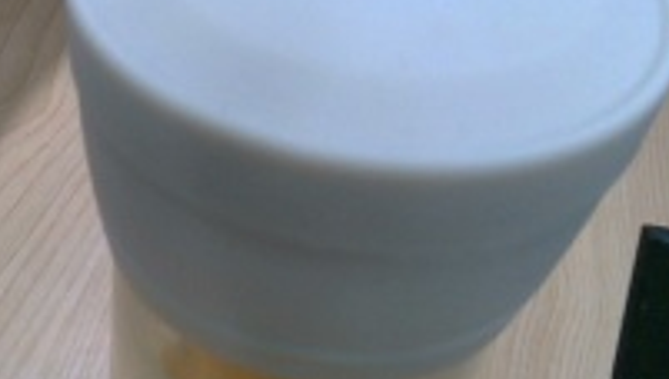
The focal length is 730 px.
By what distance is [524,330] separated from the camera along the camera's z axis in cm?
19.8

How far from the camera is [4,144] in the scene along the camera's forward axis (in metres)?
0.204

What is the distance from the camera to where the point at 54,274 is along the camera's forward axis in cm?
17.8

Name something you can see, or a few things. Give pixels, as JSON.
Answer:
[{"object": "white screw lid", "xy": [371, 64]}]

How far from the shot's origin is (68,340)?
0.167 meters

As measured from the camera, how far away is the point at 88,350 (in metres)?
0.167
